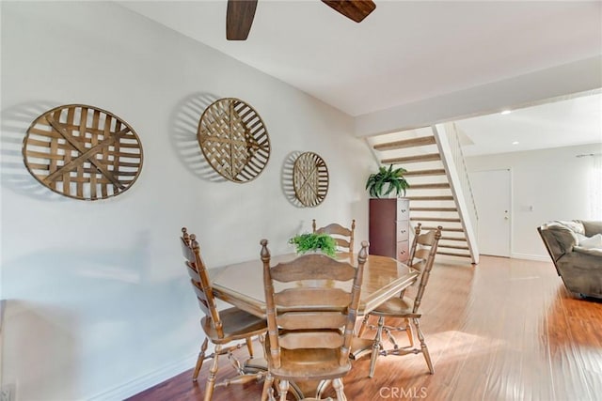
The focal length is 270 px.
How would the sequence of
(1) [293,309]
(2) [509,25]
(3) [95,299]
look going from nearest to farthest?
(1) [293,309], (3) [95,299], (2) [509,25]

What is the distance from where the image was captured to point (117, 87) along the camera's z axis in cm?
169

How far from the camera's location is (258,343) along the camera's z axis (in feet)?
7.73

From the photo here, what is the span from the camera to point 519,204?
5.89 meters

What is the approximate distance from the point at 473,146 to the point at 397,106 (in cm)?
312

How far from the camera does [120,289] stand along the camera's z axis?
1669 millimetres

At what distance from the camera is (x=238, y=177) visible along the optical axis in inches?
91.2

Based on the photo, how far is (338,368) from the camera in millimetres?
1227

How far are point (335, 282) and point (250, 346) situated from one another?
0.90 metres

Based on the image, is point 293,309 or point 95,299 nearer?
point 293,309

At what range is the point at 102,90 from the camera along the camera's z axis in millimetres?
1632

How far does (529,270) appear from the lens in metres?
4.79

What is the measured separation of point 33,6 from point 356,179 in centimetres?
344

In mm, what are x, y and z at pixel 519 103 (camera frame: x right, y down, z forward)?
(2155, -954, 2633)

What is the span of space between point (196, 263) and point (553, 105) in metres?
4.45

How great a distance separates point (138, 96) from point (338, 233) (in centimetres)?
202

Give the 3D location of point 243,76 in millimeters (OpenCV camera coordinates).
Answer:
(-522, -1121, 2412)

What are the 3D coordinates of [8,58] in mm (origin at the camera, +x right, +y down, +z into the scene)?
(-1464, -712, 1340)

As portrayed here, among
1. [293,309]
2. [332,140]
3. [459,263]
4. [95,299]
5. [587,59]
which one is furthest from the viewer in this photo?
[459,263]

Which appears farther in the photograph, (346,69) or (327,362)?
(346,69)

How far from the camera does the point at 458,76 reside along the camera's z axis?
2.67 m

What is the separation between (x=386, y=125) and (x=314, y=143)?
1.10 metres

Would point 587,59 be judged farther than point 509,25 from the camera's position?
Yes
